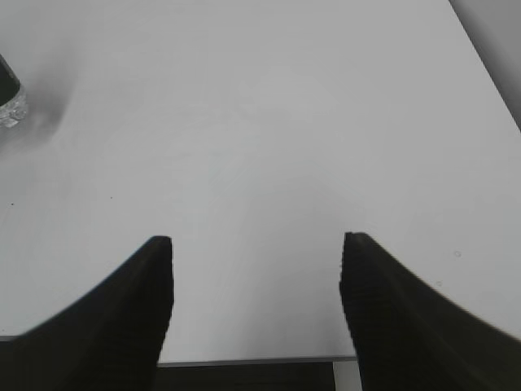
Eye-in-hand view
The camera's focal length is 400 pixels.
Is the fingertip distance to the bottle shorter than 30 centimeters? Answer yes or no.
No.

